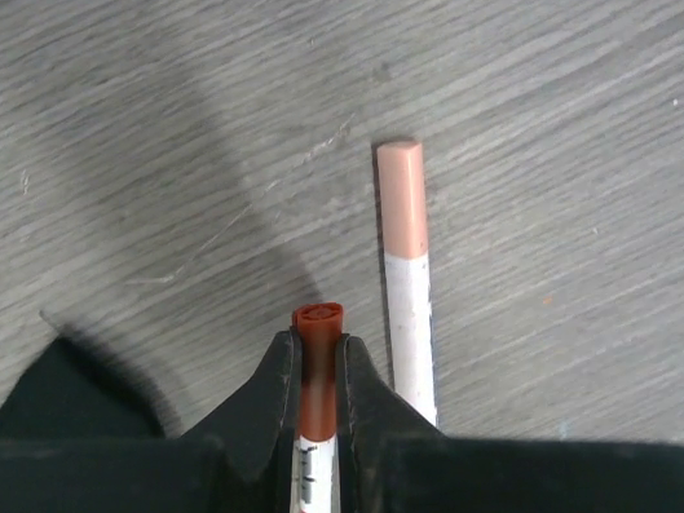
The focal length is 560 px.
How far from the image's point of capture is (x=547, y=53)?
0.504ft

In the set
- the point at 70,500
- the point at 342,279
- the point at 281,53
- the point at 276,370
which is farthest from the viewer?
the point at 342,279

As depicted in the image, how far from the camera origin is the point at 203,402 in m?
0.168

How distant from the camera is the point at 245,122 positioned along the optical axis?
0.145m

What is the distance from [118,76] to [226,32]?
0.093 feet

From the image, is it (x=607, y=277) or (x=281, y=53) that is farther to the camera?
(x=607, y=277)

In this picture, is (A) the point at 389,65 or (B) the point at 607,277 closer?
(A) the point at 389,65

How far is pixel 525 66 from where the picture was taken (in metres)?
0.154

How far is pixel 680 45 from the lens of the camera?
16.0 cm

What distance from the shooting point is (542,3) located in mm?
149

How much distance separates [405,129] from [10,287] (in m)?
0.114

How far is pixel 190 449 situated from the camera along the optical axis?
0.042 meters

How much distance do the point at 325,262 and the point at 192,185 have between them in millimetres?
43

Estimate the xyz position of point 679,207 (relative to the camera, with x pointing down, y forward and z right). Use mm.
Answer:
(-15, 177, 105)

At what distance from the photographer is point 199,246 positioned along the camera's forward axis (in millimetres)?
153

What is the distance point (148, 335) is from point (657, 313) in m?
0.164

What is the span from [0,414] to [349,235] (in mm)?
113

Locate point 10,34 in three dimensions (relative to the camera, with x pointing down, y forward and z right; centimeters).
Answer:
(-5.2, 12.9, -7.7)

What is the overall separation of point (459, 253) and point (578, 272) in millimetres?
41

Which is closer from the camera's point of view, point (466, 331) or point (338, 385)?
point (338, 385)

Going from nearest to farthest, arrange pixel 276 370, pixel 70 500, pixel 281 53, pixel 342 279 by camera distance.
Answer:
pixel 70 500 < pixel 276 370 < pixel 281 53 < pixel 342 279

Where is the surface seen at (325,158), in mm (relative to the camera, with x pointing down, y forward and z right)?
(-26, 152, -5)

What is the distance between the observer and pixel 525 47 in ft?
0.499
